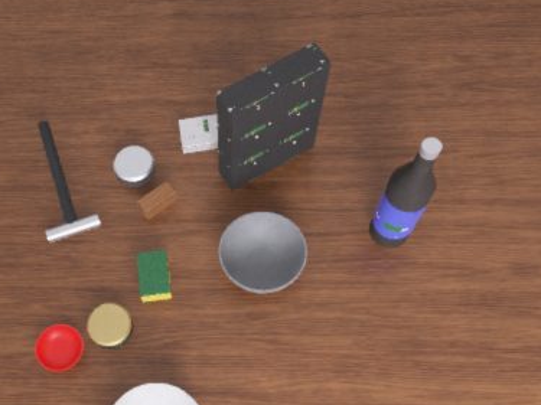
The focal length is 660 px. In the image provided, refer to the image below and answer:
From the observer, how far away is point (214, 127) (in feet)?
4.648

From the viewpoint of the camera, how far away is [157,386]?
1.124 m

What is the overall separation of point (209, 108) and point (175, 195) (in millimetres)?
235

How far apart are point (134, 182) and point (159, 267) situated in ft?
0.666

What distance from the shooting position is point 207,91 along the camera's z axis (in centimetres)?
149.1

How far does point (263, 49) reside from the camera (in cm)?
155.0

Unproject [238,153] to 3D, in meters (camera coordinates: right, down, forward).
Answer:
(-0.062, -0.092, 1.266)

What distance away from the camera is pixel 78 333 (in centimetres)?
119.3

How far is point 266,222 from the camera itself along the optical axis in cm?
130.6

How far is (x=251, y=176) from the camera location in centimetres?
137.7

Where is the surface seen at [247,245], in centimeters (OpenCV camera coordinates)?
(-4.7, 8.5, 131.5)

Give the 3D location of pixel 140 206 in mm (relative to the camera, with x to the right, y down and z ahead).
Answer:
(-261, 7, 1321)

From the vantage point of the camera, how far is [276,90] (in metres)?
1.167

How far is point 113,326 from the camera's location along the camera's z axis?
46.97 inches
